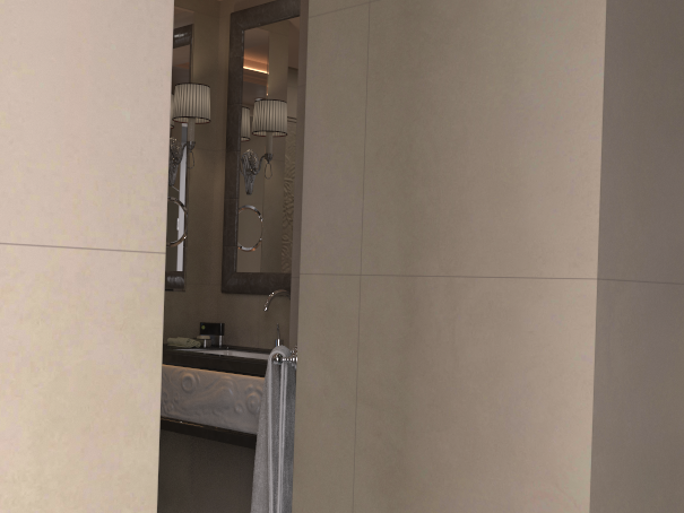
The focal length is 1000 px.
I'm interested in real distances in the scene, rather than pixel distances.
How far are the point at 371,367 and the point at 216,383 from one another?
1.72m

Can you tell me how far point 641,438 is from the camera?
2051 millimetres

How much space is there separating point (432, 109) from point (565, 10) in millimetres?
355

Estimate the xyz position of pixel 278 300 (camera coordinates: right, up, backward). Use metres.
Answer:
(-0.28, -0.19, -4.44)

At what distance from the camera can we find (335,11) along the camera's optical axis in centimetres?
243

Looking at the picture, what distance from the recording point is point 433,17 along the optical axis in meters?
2.22

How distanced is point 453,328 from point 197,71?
292 centimetres

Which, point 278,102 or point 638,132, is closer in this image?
point 638,132

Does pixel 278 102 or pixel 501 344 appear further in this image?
pixel 278 102

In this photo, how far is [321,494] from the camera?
2.39 metres

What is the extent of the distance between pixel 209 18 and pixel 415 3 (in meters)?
2.69

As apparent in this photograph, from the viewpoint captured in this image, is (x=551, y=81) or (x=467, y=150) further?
(x=467, y=150)

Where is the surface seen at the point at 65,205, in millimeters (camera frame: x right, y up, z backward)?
(-307, 57, -1095)

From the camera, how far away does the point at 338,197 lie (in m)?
2.40

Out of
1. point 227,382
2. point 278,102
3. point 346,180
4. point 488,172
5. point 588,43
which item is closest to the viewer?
point 588,43

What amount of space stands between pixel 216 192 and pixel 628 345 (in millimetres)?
3034

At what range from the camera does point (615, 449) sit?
198 centimetres

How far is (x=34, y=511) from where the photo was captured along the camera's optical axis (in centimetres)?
107

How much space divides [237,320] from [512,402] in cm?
271

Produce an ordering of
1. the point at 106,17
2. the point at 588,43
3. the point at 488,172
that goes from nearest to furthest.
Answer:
the point at 106,17 < the point at 588,43 < the point at 488,172

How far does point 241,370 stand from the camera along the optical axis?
3.77 meters

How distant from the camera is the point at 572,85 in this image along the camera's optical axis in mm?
1982

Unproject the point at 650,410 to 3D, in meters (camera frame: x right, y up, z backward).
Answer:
(0.62, -0.31, -2.08)
